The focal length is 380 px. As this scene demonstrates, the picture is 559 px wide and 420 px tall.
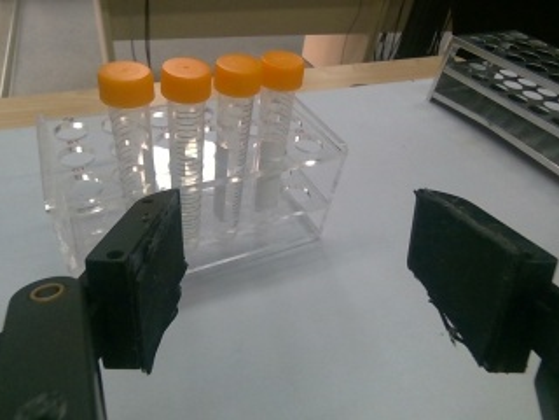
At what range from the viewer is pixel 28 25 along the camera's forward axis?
7.169 feet

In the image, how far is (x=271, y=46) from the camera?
2336mm

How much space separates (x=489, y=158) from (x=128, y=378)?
362 mm

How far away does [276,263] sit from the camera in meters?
0.24

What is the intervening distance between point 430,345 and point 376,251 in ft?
0.23

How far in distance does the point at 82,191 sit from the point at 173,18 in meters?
1.39

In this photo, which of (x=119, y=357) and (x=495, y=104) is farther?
(x=495, y=104)

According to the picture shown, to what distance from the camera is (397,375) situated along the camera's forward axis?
0.20m

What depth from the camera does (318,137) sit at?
0.22 m

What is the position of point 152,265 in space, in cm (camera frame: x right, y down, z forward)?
(-2.6, 1.1, 7.7)

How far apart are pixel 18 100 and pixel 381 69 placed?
1.521 ft

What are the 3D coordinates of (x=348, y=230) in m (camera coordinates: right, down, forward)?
(0.049, 0.014, 0.274)

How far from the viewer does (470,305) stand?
3.25 inches

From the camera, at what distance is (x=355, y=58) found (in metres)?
1.83

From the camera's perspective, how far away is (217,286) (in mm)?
223

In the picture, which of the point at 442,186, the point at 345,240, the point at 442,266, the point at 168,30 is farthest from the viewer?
the point at 168,30

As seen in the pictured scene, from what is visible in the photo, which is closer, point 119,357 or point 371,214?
point 119,357
